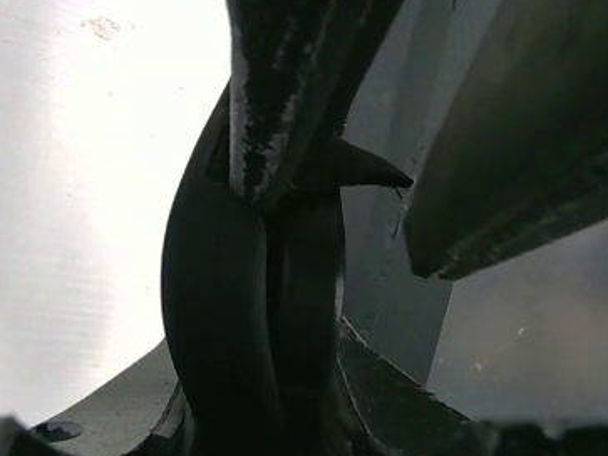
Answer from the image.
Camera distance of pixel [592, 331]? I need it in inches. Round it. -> I'd say 23 in.
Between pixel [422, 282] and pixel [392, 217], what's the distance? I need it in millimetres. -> Roughly 56 mm.
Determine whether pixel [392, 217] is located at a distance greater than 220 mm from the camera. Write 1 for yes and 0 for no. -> 1
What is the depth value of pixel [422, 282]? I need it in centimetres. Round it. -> I'd say 45 cm.
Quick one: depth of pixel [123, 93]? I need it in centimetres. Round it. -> Estimated at 30 cm.
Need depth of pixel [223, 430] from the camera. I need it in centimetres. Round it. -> The depth is 9 cm.
